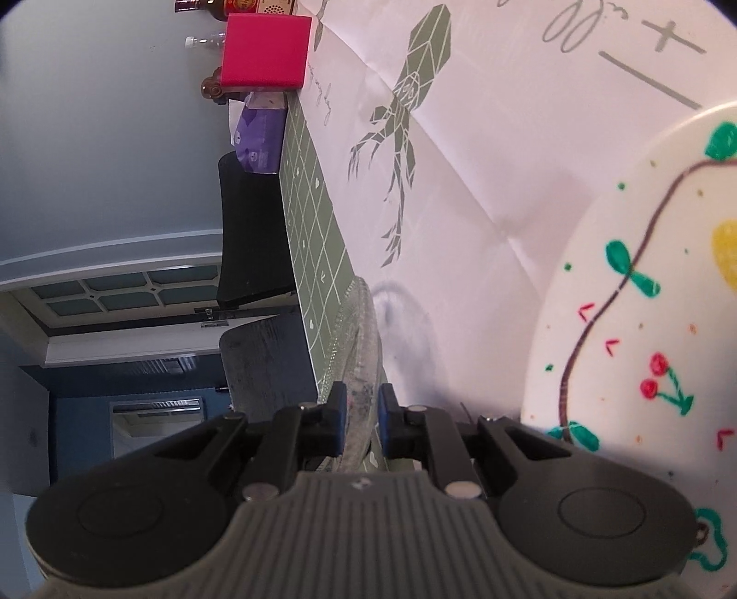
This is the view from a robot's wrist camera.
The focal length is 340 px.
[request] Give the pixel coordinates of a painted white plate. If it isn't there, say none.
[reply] <645, 300>
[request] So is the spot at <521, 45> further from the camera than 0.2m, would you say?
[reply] No.
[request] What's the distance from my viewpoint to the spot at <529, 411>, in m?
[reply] 0.096m or so.
